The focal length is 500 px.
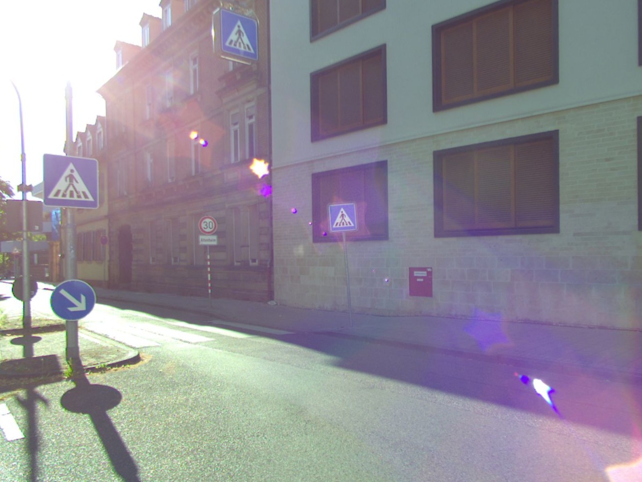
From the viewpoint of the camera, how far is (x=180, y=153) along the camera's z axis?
22.9m

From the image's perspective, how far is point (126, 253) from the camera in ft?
101

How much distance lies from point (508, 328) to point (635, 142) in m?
4.13

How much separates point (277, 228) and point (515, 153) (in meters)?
8.35

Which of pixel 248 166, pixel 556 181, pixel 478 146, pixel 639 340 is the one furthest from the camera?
pixel 248 166

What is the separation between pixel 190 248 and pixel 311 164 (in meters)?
9.21

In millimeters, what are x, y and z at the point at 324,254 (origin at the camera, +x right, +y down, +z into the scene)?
(140, 384, 14950)

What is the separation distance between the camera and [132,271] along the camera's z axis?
27512 mm

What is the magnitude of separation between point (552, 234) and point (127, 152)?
2408 centimetres

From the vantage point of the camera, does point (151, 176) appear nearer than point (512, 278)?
No

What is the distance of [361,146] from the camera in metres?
13.8

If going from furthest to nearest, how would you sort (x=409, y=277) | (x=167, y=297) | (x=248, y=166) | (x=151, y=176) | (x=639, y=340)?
(x=151, y=176)
(x=167, y=297)
(x=248, y=166)
(x=409, y=277)
(x=639, y=340)

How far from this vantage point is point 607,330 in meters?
8.60

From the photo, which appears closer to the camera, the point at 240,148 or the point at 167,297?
the point at 240,148

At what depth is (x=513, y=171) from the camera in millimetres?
10819

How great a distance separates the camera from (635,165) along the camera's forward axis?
897 centimetres

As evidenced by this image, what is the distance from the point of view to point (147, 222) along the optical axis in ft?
86.9

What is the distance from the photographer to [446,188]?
1199cm

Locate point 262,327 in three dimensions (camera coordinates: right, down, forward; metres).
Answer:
(-1.34, 1.96, 11.64)

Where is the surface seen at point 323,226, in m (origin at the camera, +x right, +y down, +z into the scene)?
(0.09, -0.44, 15.33)

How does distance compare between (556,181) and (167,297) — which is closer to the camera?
(556,181)

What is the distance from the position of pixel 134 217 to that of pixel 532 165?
2217cm

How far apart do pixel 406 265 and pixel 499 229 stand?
2.72 metres
